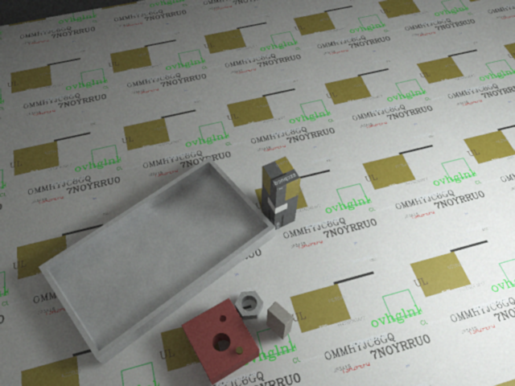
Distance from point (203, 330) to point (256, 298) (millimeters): 82
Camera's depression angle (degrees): 59
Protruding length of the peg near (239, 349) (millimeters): 6
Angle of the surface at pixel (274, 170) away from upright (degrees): 90
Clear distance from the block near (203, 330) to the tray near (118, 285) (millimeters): 31
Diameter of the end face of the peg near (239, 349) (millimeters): 8
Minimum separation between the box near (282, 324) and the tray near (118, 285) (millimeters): 88
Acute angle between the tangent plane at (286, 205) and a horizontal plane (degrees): 90
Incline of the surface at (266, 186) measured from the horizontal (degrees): 90
